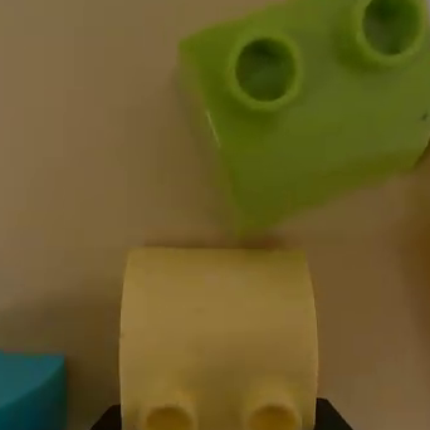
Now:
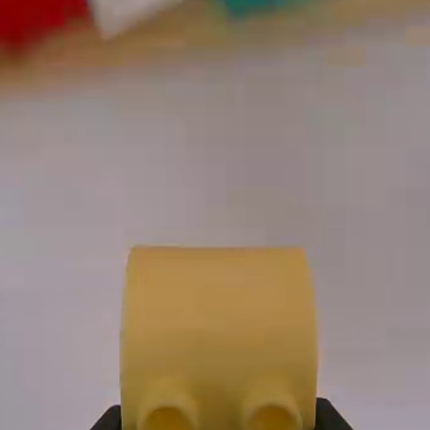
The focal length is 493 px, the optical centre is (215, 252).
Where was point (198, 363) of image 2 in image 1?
moved
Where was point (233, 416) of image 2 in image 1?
moved
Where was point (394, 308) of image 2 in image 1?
out of view
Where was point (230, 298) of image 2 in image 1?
moved
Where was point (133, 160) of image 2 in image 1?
out of view
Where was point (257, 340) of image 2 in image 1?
moved
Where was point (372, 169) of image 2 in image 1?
out of view
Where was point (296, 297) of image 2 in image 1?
moved
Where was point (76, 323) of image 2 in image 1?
out of view
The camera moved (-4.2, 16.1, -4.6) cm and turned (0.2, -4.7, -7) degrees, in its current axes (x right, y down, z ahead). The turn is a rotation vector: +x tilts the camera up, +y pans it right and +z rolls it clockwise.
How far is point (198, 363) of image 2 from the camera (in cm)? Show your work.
Match in image 1: it moved, so can't triangulate
Depth by eye ≈ 7.7 cm
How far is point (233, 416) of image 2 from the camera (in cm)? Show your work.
Match in image 1: it moved, so can't triangulate
Depth by eye ≈ 7.8 cm
